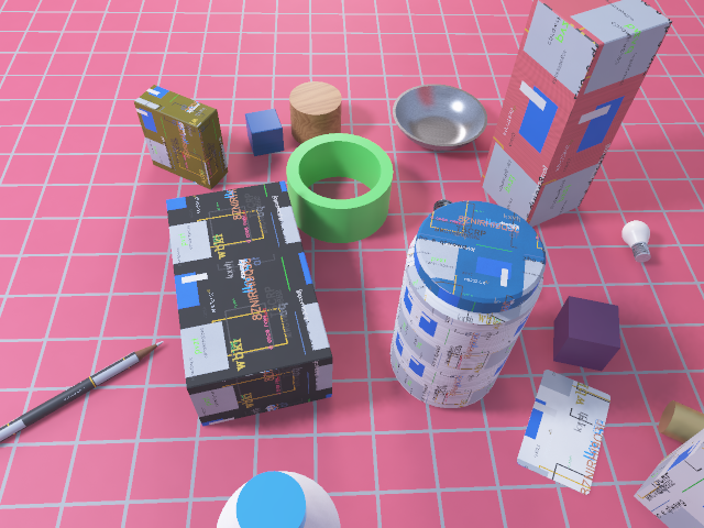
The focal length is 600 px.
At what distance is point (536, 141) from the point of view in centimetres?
51.4

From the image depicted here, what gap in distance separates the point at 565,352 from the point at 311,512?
280 millimetres

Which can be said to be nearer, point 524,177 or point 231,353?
point 231,353

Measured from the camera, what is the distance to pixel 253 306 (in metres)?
0.441

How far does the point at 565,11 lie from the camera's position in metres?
0.443

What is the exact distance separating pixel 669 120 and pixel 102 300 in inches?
24.83

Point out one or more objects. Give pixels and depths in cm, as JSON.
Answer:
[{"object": "bowl", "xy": [439, 117], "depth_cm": 67.1}, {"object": "cube", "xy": [264, 132], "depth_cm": 60.8}, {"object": "box", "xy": [245, 304], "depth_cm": 44.2}, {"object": "jar", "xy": [464, 300], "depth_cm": 35.4}]

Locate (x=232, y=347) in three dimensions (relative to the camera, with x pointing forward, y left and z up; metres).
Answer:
(0.420, 0.083, -0.058)

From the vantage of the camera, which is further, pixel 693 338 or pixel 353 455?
pixel 693 338

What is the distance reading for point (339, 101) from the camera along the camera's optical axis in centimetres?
61.9

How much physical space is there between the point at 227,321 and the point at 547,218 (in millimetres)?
330

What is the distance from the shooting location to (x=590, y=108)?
0.475 meters

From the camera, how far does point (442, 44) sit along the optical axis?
76.1cm

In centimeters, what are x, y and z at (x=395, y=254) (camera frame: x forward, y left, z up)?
(55.9, -4.0, 0.9)

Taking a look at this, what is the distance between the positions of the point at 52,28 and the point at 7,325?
435 millimetres

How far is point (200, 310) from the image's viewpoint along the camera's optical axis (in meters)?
0.437

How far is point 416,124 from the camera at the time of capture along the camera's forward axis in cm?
66.2

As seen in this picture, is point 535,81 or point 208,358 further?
point 535,81
